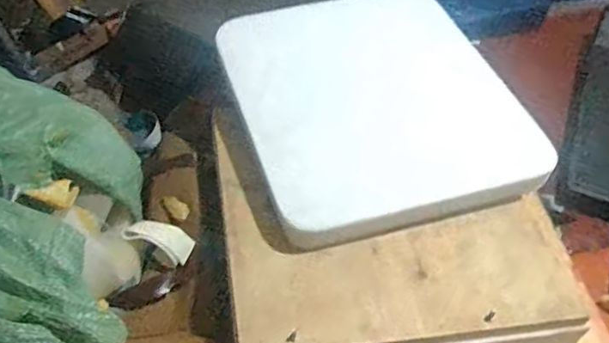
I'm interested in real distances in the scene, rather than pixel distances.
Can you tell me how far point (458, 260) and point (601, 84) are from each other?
72.6 cm

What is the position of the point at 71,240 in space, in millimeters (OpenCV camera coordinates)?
(-256, 75, 621)

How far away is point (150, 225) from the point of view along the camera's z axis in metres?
0.951

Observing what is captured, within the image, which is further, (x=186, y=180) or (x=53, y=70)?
(x=53, y=70)

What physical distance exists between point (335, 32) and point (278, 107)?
0.206m

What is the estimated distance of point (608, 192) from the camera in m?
1.124

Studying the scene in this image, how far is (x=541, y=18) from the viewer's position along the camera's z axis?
1.562m

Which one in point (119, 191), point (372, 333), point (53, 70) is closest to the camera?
point (372, 333)

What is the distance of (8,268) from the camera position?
1.855 ft

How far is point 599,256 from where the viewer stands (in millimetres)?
1102

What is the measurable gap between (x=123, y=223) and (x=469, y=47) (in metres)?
0.668

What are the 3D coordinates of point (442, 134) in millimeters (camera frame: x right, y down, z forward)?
(224, -61, 977)

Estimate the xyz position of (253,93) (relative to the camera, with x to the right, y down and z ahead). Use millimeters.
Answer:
(-84, -128, 945)

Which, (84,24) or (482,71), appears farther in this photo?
(84,24)

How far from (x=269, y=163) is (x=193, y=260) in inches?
8.49

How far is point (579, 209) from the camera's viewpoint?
1140mm

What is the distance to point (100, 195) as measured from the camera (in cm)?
88.6

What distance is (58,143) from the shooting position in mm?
834

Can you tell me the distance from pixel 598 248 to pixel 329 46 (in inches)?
23.84

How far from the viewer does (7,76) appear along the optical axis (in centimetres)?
89.5

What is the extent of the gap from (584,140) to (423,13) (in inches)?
17.70

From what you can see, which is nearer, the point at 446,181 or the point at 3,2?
the point at 446,181

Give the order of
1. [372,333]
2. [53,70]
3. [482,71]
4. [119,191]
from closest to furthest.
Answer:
[372,333] → [119,191] → [482,71] → [53,70]
